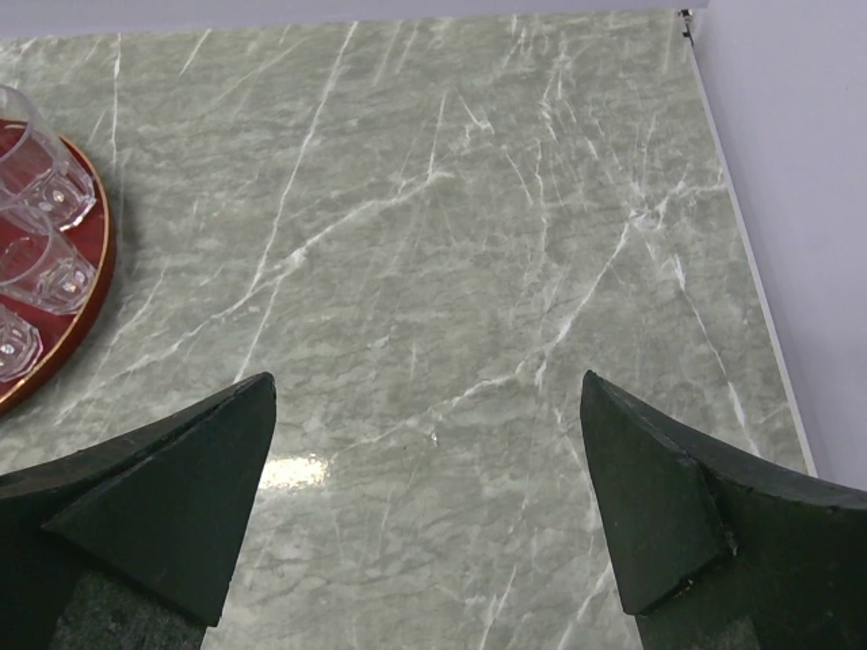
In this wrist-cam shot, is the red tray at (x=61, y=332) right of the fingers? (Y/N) N.
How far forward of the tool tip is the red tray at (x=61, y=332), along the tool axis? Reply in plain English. The gripper's remaining advance to be level with the red tray at (x=61, y=332) is 17.3 centimeters.
